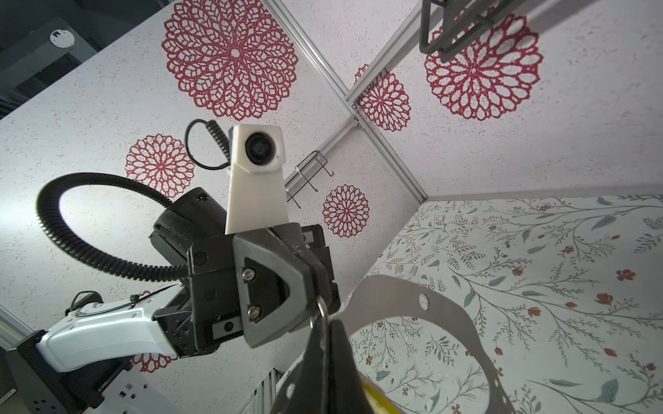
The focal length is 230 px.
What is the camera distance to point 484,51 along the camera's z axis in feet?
1.361

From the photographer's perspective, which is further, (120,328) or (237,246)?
(120,328)

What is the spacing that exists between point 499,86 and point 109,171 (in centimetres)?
92.4

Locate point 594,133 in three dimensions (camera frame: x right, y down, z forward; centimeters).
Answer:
(43.2, -10.4, 37.8)

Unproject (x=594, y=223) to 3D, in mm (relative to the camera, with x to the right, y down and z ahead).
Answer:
(415, 33, 363)

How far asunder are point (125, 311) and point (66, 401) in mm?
146

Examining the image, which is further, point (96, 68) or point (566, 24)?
point (96, 68)

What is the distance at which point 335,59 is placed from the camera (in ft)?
2.340

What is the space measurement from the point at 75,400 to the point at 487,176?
840 millimetres

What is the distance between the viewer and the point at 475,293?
421mm

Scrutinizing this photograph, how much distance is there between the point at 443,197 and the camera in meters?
0.740

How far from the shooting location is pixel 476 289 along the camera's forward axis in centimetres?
42.3

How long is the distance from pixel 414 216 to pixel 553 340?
0.497 metres

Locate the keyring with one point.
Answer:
(441, 311)

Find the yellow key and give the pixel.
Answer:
(373,394)

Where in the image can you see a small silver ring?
[322, 307]

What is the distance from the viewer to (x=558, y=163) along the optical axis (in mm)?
448

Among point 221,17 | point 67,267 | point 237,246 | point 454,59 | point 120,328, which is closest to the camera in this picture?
point 237,246

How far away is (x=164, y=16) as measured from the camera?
0.648 m

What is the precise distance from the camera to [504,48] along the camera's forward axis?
0.391m
